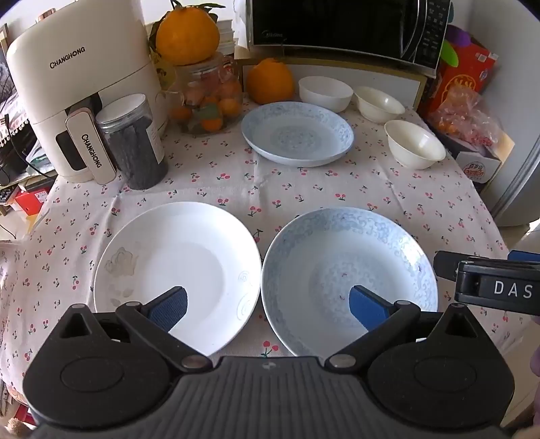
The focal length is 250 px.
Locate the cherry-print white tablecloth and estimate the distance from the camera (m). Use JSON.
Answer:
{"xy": [303, 192], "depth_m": 0.321}

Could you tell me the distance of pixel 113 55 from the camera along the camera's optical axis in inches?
9.02

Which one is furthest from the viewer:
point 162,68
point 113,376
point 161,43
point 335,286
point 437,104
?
point 437,104

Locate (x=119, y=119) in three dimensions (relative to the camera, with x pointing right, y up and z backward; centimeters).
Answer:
(-17.3, 13.0, -23.6)

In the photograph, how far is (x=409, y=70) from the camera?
1.595 feet

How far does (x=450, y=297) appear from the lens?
230 mm

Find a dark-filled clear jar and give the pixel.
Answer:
(134, 148)

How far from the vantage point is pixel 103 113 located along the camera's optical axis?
24.6cm

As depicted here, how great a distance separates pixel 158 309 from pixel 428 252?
0.979ft

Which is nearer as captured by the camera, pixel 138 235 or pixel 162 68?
pixel 138 235

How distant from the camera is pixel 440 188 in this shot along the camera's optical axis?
1.099ft

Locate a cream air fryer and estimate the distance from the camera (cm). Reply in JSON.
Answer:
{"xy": [78, 101], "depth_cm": 23.4}

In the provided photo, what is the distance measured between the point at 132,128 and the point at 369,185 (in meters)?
0.323

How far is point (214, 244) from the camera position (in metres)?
0.264

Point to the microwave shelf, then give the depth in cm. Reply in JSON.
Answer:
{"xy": [382, 80], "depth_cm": 50.3}

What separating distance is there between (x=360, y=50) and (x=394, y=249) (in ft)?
1.428

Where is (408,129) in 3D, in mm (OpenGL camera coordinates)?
(256, 184, -379)

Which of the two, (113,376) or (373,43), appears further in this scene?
(373,43)

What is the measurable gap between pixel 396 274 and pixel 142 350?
0.253 metres

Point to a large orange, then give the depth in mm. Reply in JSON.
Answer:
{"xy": [187, 35], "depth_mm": 253}

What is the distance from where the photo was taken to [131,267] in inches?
9.76

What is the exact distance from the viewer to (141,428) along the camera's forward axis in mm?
33

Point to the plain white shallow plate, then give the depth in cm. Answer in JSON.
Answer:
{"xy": [176, 270], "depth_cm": 25.0}
